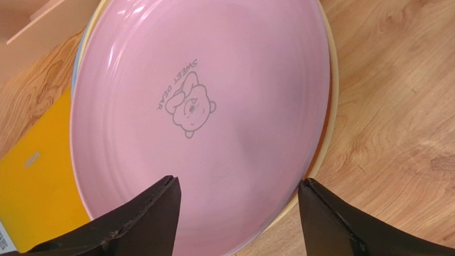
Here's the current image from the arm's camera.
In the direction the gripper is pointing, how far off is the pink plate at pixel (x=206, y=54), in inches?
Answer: About 4 inches.
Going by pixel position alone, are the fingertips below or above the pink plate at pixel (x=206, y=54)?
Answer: In the photo, the fingertips are below the pink plate at pixel (x=206, y=54).
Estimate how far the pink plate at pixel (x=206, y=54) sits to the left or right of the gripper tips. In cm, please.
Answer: Approximately 2 centimeters to the left.
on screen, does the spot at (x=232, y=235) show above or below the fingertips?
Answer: In the photo, the spot at (x=232, y=235) is below the fingertips.
